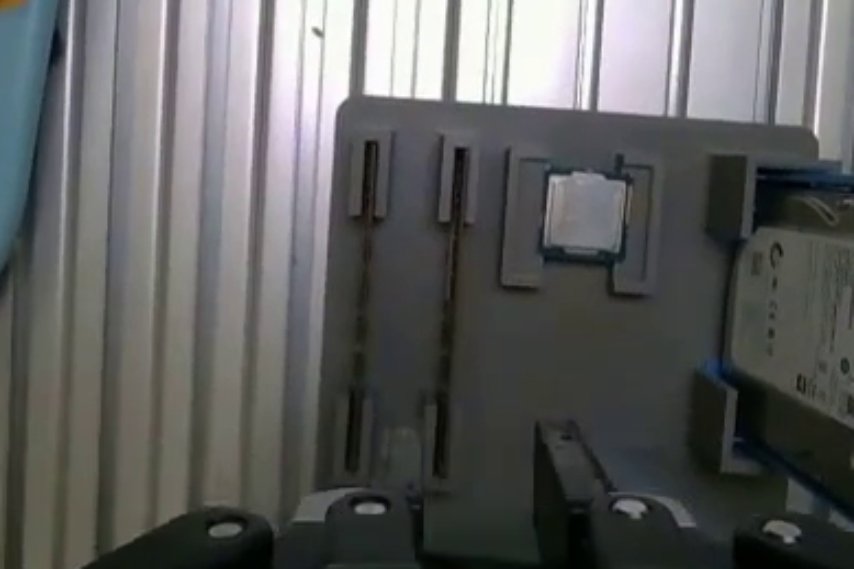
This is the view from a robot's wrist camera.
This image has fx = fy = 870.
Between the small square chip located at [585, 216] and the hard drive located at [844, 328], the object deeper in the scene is the small square chip.
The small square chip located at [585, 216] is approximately 33 mm in width.
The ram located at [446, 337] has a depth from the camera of 363 mm.
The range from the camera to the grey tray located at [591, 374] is 369 mm.
